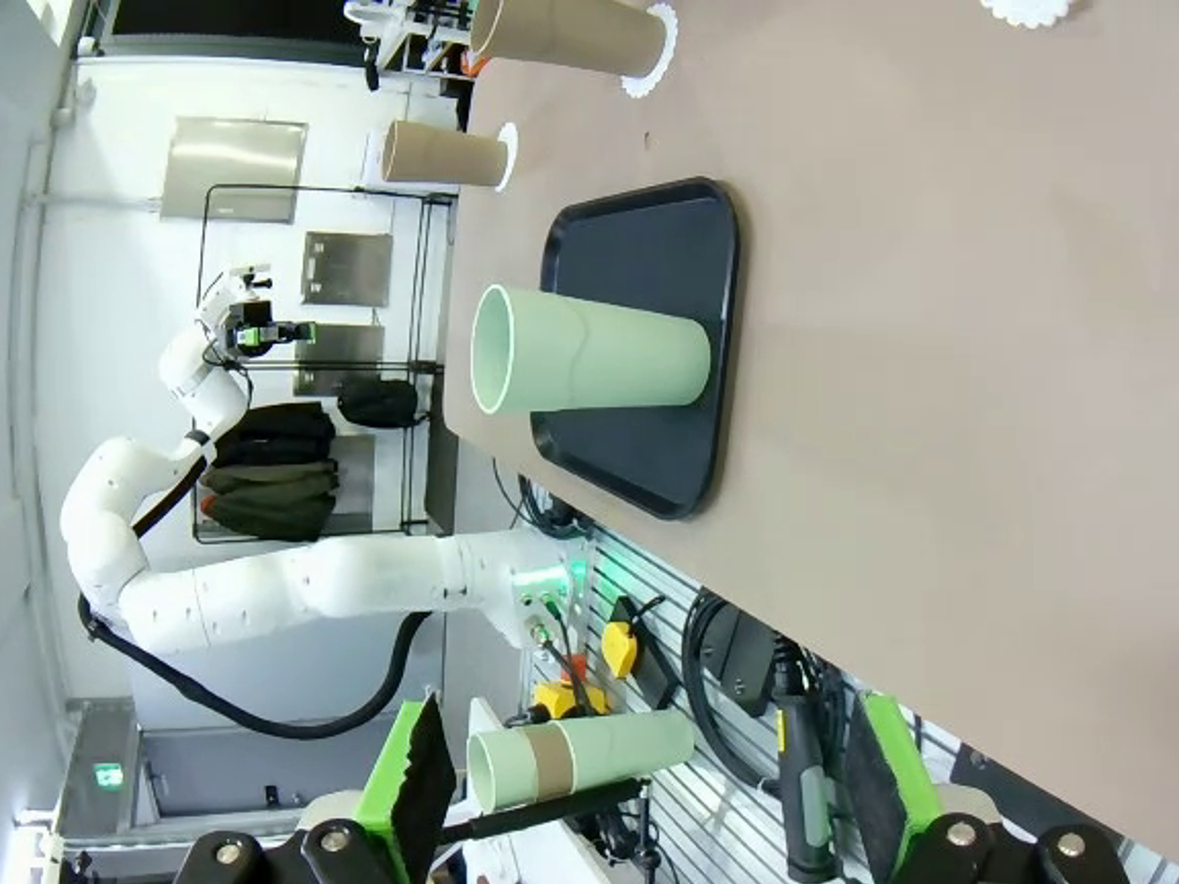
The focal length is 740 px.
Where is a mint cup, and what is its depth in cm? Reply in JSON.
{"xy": [551, 352], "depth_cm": 45.9}
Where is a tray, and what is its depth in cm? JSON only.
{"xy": [656, 250], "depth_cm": 59.2}
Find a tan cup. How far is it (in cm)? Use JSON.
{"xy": [432, 154], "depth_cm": 84.5}
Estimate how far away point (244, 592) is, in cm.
87.4
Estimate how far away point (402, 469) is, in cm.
460.9
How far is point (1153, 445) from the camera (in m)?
0.259
